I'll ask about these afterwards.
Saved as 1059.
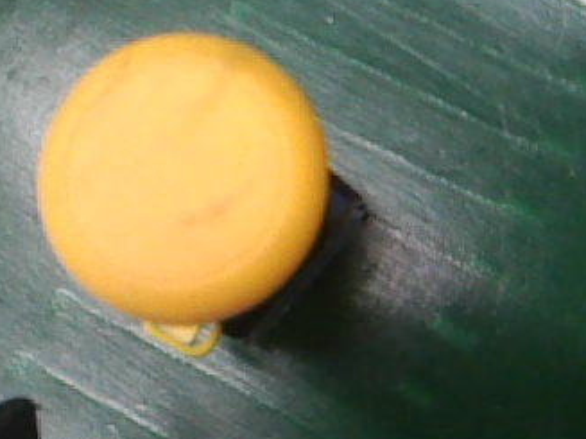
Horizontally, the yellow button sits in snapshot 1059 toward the left.
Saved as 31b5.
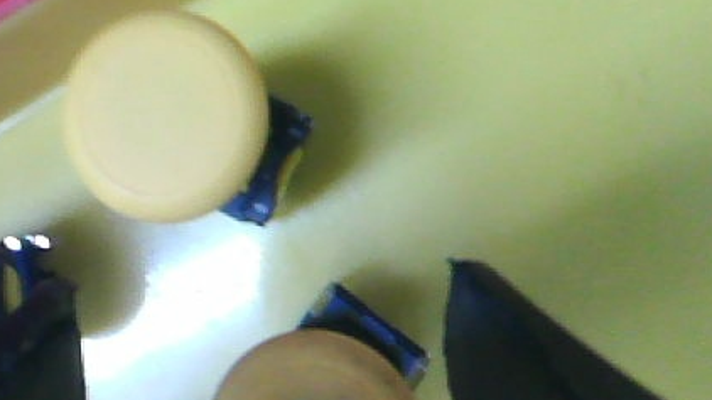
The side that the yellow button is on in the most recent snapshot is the left.
